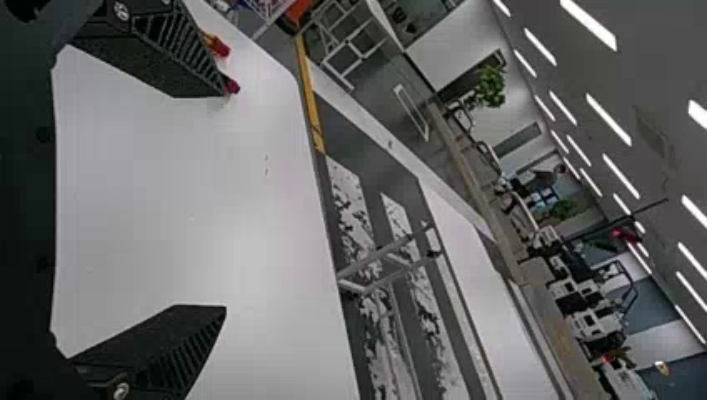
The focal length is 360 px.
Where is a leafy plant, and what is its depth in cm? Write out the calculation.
Location: (487, 95)
Opposite edges: (485, 67), (485, 105)
Span in the image = 105 − 67 = 38 px
Actual span ≈ 78.0 cm
Depth = focal length × actual span / span in the image = 360 × 78.0 / 38 = 738.9 cm
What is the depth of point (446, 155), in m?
6.825
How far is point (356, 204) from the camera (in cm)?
265.1
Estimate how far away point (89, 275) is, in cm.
33.3
